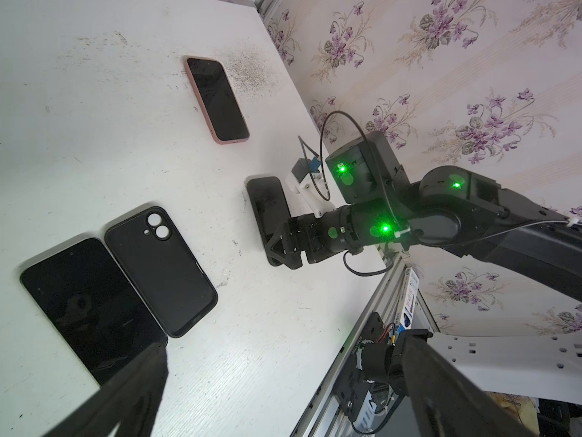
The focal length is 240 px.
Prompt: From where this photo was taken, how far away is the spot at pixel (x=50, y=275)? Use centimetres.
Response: 24.4 centimetres

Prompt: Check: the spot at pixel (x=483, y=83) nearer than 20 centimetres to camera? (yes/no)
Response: no

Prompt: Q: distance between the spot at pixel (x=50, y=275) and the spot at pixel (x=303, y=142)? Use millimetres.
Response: 474 millimetres

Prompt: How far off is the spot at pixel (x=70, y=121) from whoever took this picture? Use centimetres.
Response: 29.4 centimetres

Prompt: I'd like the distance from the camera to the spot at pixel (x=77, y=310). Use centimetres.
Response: 25.1 centimetres

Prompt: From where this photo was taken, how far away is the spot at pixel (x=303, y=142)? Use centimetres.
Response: 56.5 centimetres

